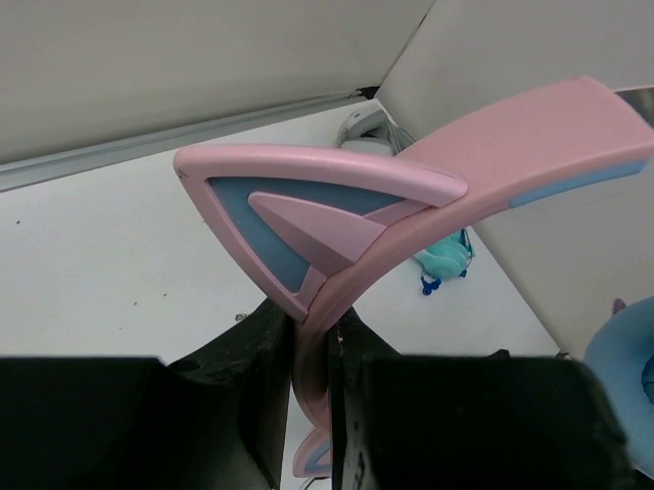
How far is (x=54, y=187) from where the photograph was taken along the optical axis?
1.885ft

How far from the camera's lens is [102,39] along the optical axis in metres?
0.49

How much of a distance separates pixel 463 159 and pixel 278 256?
46 millimetres

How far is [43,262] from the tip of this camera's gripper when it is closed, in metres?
0.53

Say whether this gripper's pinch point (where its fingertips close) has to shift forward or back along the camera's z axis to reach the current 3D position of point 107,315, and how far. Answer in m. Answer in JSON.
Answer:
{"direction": "forward", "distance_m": 0.382}

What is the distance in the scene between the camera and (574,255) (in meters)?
0.76

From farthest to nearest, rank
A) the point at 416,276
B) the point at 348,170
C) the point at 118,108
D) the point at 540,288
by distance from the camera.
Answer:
the point at 540,288 > the point at 416,276 > the point at 118,108 > the point at 348,170

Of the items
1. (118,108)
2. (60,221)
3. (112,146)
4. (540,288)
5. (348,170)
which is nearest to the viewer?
(348,170)

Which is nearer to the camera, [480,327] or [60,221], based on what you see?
[60,221]

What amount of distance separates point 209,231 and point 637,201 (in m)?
0.70

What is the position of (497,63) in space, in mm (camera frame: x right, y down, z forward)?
(318, -347, 745)

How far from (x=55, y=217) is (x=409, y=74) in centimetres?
74.9

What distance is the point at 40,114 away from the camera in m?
0.54

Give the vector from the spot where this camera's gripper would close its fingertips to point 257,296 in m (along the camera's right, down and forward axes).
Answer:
(-0.103, 0.058, 0.478)

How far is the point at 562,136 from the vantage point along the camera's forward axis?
77 mm

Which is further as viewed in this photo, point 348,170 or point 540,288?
point 540,288

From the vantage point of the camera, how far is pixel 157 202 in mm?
629

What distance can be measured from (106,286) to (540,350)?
2.649ft

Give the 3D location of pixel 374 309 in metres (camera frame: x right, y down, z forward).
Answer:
(0.083, 0.107, 0.704)

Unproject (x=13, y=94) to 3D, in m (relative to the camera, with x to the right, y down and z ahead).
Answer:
(-0.388, -0.191, 0.492)

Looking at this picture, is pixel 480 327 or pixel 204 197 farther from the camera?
pixel 480 327

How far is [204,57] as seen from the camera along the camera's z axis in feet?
1.99

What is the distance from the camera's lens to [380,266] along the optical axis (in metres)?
0.09

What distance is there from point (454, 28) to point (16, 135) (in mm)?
769

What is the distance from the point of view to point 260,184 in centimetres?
8.2

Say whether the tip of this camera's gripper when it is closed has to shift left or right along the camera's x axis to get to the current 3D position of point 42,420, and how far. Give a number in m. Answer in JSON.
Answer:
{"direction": "left", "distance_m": 0.017}

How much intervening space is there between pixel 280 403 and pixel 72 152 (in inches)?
26.15
